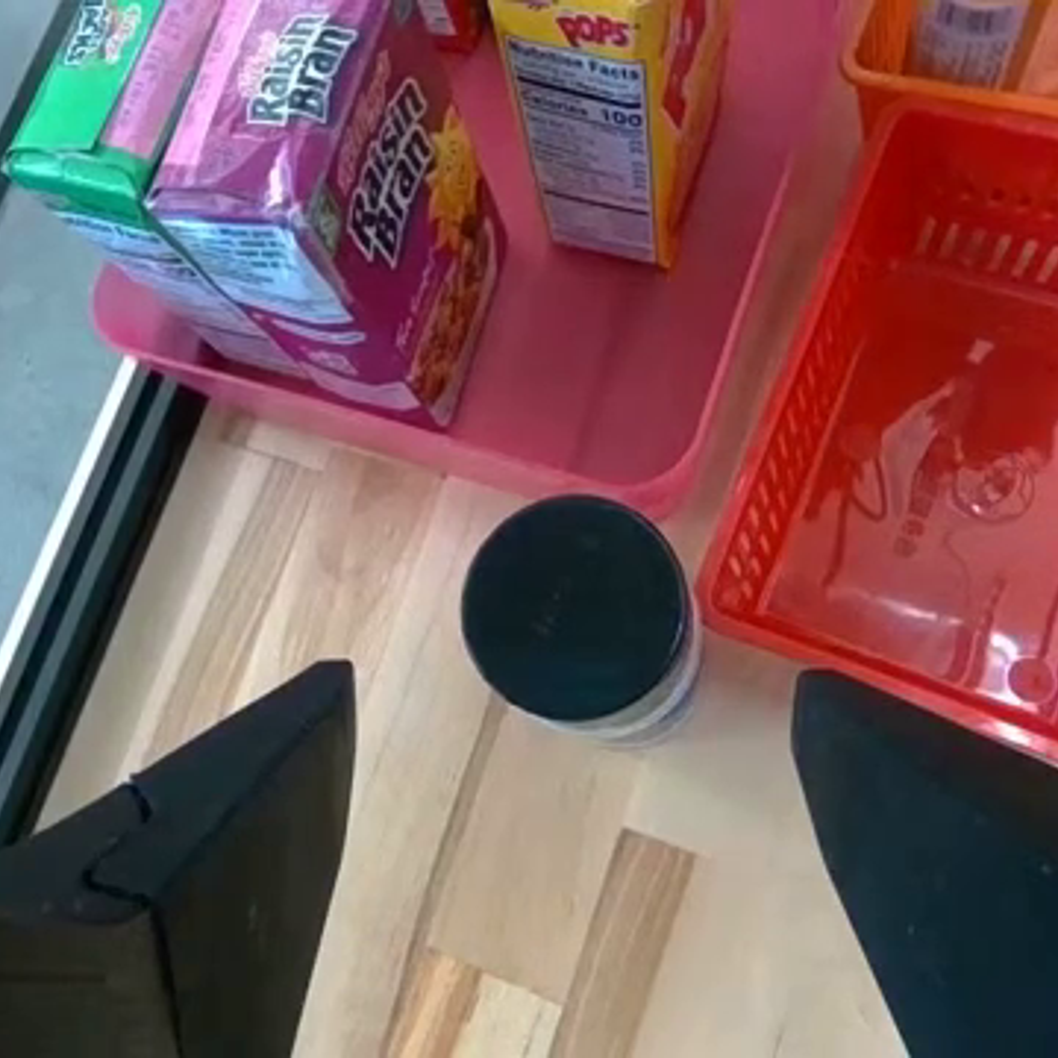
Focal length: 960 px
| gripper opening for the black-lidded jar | 46 millimeters |
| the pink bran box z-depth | 217 millimeters |
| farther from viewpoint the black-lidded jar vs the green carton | the green carton |
